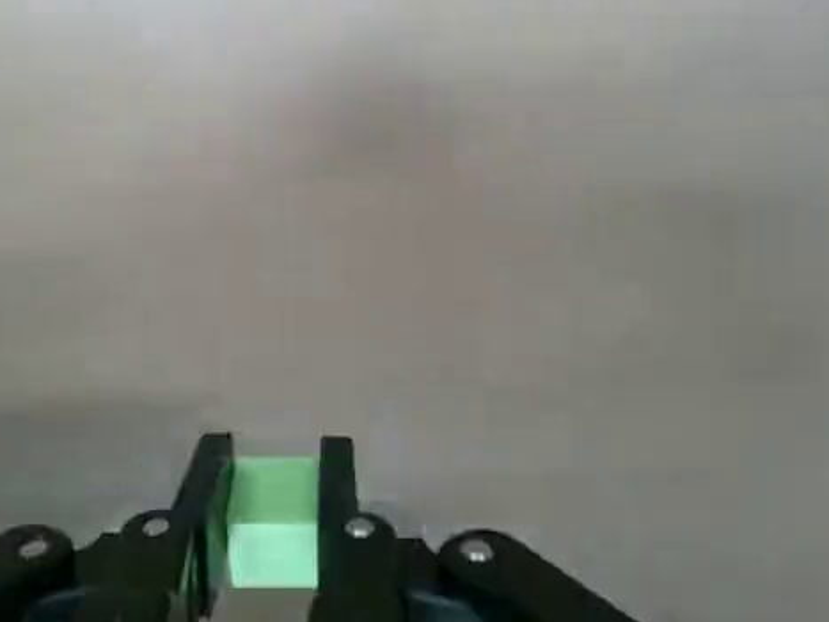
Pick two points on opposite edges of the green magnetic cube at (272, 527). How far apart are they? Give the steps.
Real size ≈ 2.5 cm
Endpoints: (272, 457), (272, 587)
Size in pixels = 587 − 457 = 130 px
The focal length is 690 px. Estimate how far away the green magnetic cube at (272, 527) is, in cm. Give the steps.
Depth = focal length × real size ÷ size in pixels = 690 × 2.5 ÷ 130 = 13.3 cm
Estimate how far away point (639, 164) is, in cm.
19.6
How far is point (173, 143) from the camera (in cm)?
20.7
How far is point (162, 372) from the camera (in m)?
0.232
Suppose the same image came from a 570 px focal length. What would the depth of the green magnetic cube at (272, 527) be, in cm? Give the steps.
Depth = focal length × real size ÷ size in pixels = 570 × 2.5 ÷ 130 = 11.0 cm
